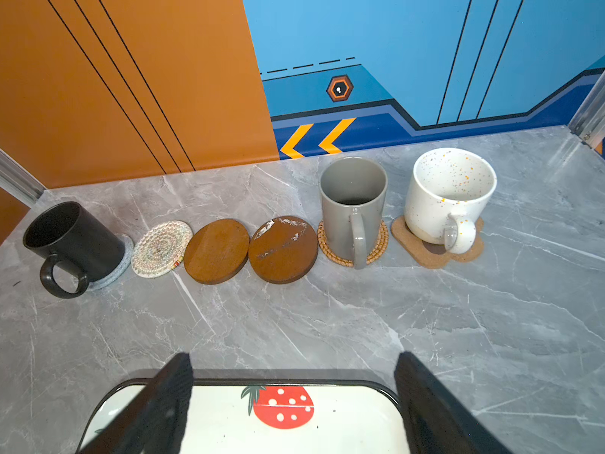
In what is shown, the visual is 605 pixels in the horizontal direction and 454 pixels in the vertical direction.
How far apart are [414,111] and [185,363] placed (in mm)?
531

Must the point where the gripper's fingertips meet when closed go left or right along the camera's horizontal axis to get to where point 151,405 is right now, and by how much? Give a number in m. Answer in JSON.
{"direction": "left", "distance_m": 0.038}

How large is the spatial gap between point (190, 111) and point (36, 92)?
0.27m

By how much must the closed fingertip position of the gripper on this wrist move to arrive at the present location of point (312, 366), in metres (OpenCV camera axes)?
(0.015, 0.106, 0.210)

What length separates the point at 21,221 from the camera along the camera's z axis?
538 mm

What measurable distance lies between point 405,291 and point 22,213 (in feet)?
2.81

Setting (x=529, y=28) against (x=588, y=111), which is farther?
(x=588, y=111)

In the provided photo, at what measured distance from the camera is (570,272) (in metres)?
0.33

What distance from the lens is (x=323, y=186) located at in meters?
0.31

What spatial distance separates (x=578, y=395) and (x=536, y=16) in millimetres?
465

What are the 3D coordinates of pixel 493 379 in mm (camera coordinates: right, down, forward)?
(201, 150, 276)

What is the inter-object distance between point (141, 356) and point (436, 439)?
38.1cm

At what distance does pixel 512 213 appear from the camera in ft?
1.26

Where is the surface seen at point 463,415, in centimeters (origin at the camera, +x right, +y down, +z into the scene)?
(4.0, 4.4, 6.6)

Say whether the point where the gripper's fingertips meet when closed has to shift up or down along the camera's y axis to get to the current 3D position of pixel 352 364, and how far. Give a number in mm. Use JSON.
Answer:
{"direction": "down", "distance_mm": 101}

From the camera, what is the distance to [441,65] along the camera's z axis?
0.42 meters

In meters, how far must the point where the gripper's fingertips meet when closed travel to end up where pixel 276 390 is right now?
0.23

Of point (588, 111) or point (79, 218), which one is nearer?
point (79, 218)

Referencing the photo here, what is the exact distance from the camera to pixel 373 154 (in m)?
0.50

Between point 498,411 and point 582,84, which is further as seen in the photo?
point 582,84

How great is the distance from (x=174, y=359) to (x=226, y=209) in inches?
15.83

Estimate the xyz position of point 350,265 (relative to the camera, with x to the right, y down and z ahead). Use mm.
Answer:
(68, 51, 368)

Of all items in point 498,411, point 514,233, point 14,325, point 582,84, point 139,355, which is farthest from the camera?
point 582,84

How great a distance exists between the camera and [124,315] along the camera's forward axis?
377 mm

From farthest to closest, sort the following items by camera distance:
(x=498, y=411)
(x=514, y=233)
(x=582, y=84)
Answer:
(x=582, y=84)
(x=514, y=233)
(x=498, y=411)

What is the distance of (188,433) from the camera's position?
28.1cm

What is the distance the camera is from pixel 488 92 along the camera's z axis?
0.46 metres
